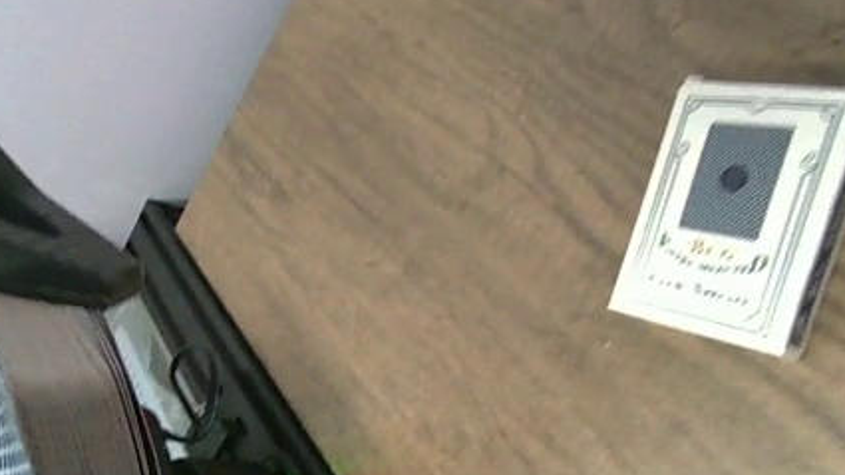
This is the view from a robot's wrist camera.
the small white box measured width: 65 mm
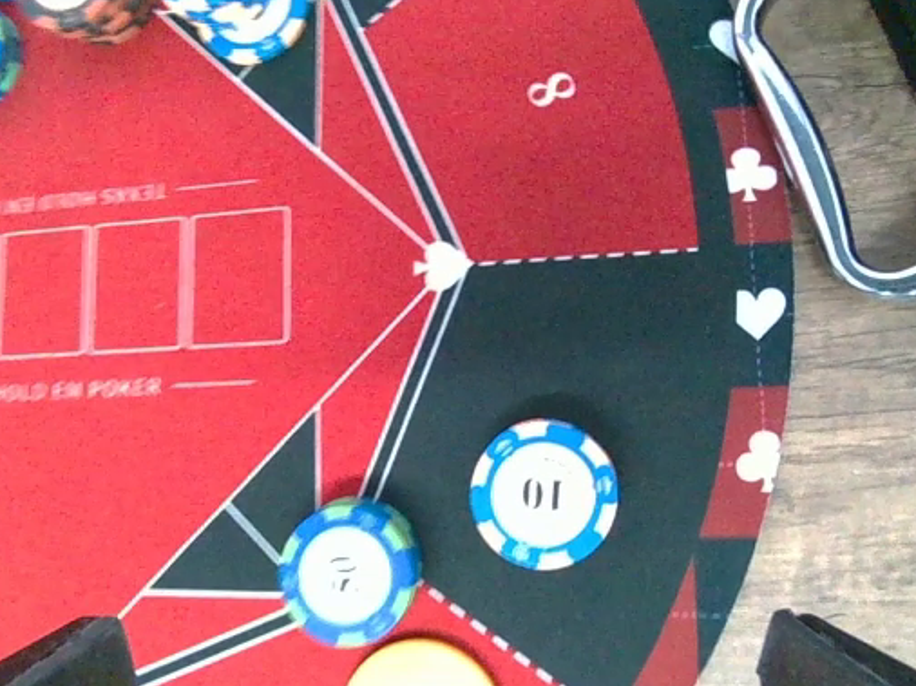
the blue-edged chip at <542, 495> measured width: 40 mm
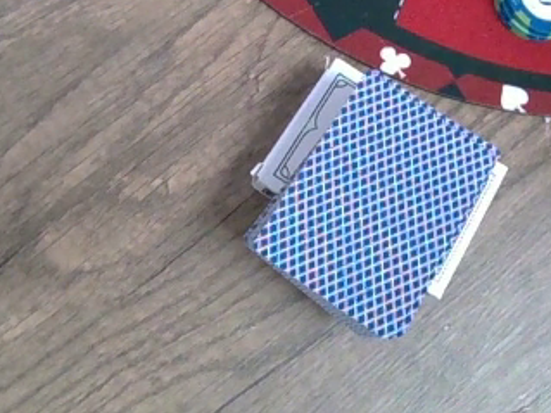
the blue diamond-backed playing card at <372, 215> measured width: 64 mm
